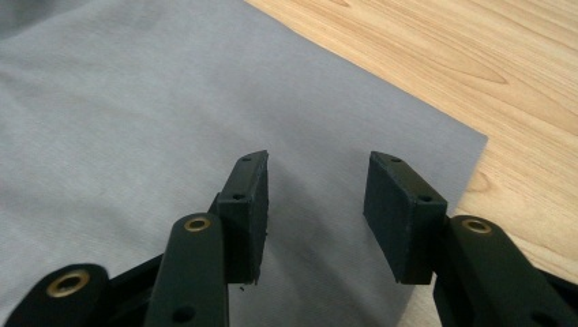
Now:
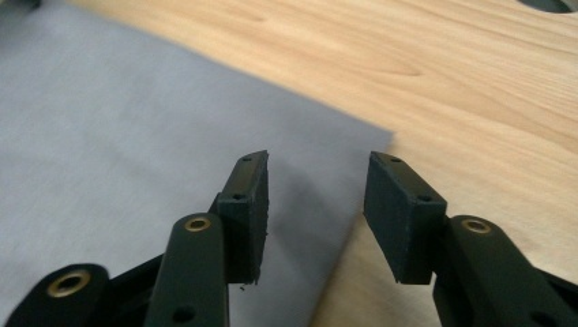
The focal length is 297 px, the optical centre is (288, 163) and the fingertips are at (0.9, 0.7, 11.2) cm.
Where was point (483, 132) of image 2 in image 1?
[570, 148]
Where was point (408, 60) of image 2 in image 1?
[496, 68]
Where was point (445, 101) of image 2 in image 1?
[532, 113]
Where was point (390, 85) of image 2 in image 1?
[478, 89]
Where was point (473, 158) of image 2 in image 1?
[560, 172]
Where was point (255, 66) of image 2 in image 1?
[341, 48]
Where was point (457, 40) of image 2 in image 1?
[545, 55]
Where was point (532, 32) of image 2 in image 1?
out of view
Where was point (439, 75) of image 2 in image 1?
[527, 87]
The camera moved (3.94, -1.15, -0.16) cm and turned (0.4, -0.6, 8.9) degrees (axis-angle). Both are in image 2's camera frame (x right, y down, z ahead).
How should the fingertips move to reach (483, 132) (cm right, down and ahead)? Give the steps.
Match in image 1: (570, 148)
Lens distortion: small
Corrected for the turn = (570, 148) rotated by (-0.4, 0.6, -8.9) degrees = (570, 106)
Disparity in x = 570 − 483 = 87 px
Pixels from centre = 570 − 288 = 282 px
Depth = (focal length × move right − pixels from centre × move ahead) ÷ disparity = (297 × 3.94 − 282 × (-0.16)) ÷ 87 = (1170.18 − (-45.12)) ÷ 87 = 1215.3 ÷ 87 = 14.0 cm
Right of the camera = (x − centre x) × depth ÷ focal length = (483 − 288) × 14.0 ÷ 297 = 9.2 cm
Down from the camera = (y − centre y) × depth ÷ focal length = (132 − 163) × 14.0 ÷ 297 = -1.5 cm
From the fingertips = (right, down, depth) − fingertips = (9.2, -1.5, 14.0) − (0.9, 0.7, 11.2) = (8.3, -2.2, 2.8) cm
Would closing now pinch that exact spot? no
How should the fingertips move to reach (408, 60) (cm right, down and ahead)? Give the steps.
Match in image 1: (496, 68)
Lens distortion: small
Corrected for the turn = (496, 68) rotated by (-0.4, 0.6, -8.9) degrees = (483, 38)
Disparity in x = 483 − 408 = 75 px
Pixels from centre = 483 − 288 = 195 px
Depth = (focal length × move right − pixels from centre × move ahead) ÷ disparity = (297 × 3.94 − 195 × (-0.16)) ÷ 75 = (1170.18 − (-31.2)) ÷ 75 = 1201.38 ÷ 75 = 16.0 cm
Right of the camera = (x − centre x) × depth ÷ focal length = (408 − 288) × 16.0 ÷ 297 = 6.5 cm
Down from the camera = (y − centre y) × depth ÷ focal length = (60 − 163) × 16.0 ÷ 297 = -5.5 cm
From the fingertips = (right, down, depth) − fingertips = (6.5, -5.5, 16.0) − (0.9, 0.7, 11.2) = (5.6, -6.2, 4.8) cm
Would closing now pinch that exact spot? no
